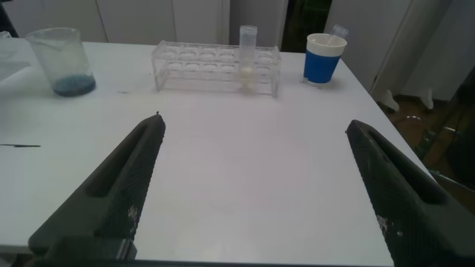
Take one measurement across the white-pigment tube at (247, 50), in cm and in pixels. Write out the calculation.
True size ≈ 12.3 cm
Edge pixels: (246, 93), (248, 25)
Size in pixels = √((248 − 246)² + (93 − 25)²) = 68 px
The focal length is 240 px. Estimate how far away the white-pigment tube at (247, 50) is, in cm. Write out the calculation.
Depth = focal length × true size ÷ size in pixels = 240 × 12.3 ÷ 68 = 43.4 cm
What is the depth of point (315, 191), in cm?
30.2
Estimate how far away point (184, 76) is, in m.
0.476
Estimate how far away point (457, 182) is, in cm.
113.2
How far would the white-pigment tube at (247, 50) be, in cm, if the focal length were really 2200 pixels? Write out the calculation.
Depth = focal length × true size ÷ size in pixels = 2200 × 12.3 ÷ 68 = 397.9 cm
